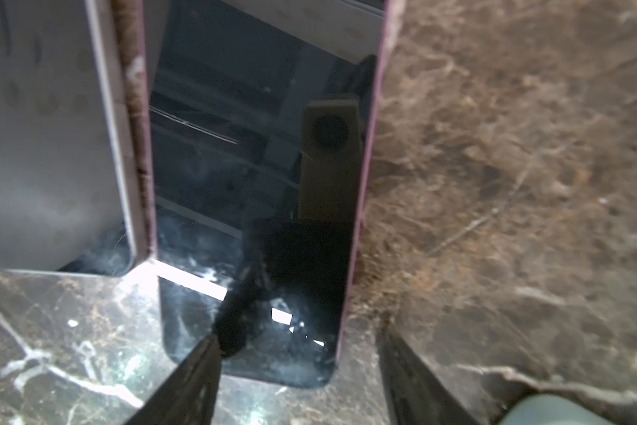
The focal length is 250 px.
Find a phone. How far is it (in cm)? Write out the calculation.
Pixel: (263, 107)
Edge pixels: (153, 165), (363, 188)
Span in the image = sqrt((363 - 153)^2 + (188 - 165)^2) = 211 px
Physical span ≈ 7.6 cm
Depth = focal length * physical span / span in the image = 250 * 7.6 / 211 = 9.0 cm
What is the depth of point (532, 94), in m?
0.075
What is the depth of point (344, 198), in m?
0.087
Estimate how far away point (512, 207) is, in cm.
8.2
